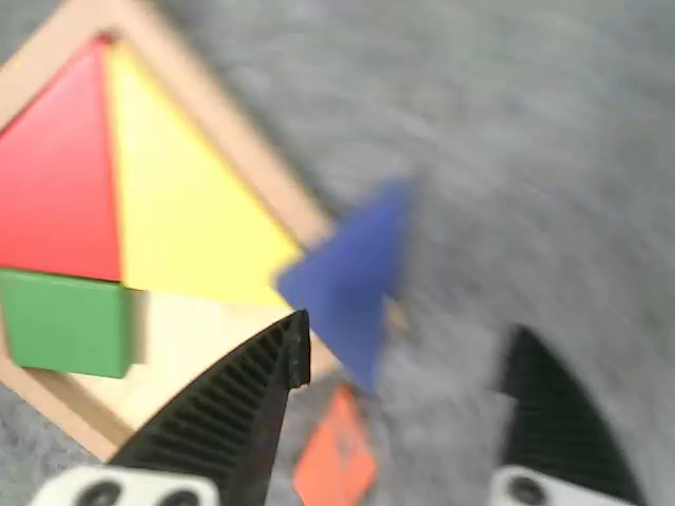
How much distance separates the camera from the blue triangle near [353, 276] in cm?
roughly 13.7cm
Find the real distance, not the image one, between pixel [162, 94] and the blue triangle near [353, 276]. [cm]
roughly 7.0cm
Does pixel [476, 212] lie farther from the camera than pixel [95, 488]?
yes
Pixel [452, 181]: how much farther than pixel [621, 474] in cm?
roughly 6.3cm
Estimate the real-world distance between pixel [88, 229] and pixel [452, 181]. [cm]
roughly 10.6cm
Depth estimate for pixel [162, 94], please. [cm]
roughly 12.3cm
